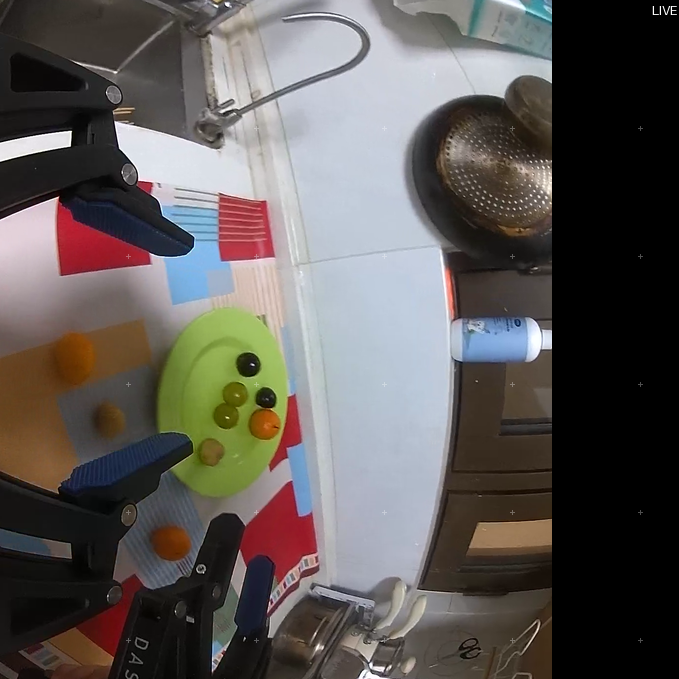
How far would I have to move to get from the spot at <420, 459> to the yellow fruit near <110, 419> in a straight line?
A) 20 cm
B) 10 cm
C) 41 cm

C

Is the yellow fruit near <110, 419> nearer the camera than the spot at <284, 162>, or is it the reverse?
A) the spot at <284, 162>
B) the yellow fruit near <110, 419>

B

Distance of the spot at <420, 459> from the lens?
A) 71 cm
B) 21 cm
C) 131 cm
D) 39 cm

D

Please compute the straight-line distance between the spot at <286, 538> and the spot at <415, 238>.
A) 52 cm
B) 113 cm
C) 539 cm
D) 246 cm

A

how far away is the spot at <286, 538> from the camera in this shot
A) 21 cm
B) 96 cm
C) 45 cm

C

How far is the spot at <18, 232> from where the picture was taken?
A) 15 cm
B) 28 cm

A

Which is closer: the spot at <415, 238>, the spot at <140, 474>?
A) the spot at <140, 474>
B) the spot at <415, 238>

A

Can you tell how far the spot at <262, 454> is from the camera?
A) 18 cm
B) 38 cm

B

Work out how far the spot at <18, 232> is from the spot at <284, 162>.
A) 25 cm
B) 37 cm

B

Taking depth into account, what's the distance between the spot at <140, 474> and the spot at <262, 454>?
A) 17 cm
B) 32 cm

B

